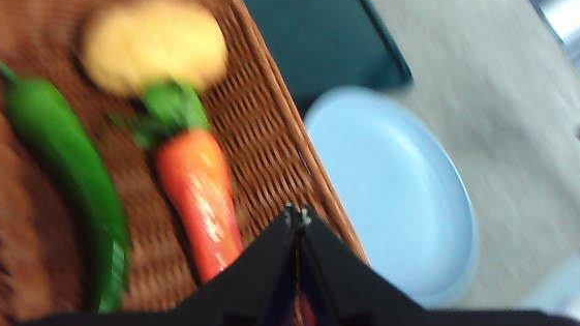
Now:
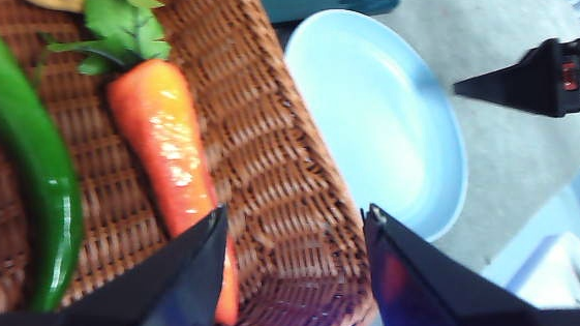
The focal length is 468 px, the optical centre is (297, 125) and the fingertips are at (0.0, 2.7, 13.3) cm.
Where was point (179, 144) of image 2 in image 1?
[213, 202]
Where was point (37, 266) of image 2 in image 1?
[88, 302]
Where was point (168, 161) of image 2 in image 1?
[202, 217]
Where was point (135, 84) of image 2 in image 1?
[180, 151]
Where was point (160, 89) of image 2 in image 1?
[200, 155]
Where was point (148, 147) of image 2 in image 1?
[187, 204]
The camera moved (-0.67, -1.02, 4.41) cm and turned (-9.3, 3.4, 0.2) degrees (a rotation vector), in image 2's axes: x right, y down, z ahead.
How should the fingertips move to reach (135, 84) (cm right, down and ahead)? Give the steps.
Same point in image 1: (180, 151)
Lens distortion: small
Corrected for the turn = (180, 151) rotated by (9.3, -3.4, -0.2) degrees = (149, 75)
Shift in x = 149 − 135 = 14 px
Pixels from centre = 149 − 297 = -148 px
Depth = (focal length × move right − pixels from centre × move ahead) / shift = (468 × (-0.67) − (-148) × 4.41) / 14 = (-313.56 − (-652.68)) / 14 = 339.12 / 14 = 24.2 cm
Right of the camera = (x − centre x) × depth / focal length = (135 − 297) × 24.2 / 468 = -8.4 cm
Down from the camera = (y − centre y) × depth / focal length = (84 − 125) × 24.2 / 468 = -2.1 cm
From the fingertips = (right, down, depth) − fingertips = (-8.4, -2.1, 24.2) − (0.0, 2.7, 13.3) = (-8.4, -4.8, 10.9) cm
Between the fingers? no
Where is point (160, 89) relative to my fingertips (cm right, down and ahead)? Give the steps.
Same point in image 1: (200, 155)
Lens distortion: small
Corrected for the turn = (200, 155) rotated by (9.3, -3.4, -0.2) degrees = (170, 79)
Shift in x = 170 − 160 = 10 px
Pixels from centre = 170 − 297 = -127 px
Depth = (focal length × move right − pixels from centre × move ahead) / shift = (468 × (-0.67) − (-127) × 4.41) / 10 = (-313.56 − (-560.07)) / 10 = 246.51 / 10 = 24.7 cm
Right of the camera = (x − centre x) × depth / focal length = (160 − 297) × 24.7 / 468 = -7.2 cm
Down from the camera = (y − centre y) × depth / focal length = (89 − 125) × 24.7 / 468 = -1.9 cm
From the fingertips = (right, down, depth) − fingertips = (-7.2, -1.9, 24.7) − (0.0, 2.7, 13.3) = (-7.2, -4.6, 11.4) cm
Between the fingers? no
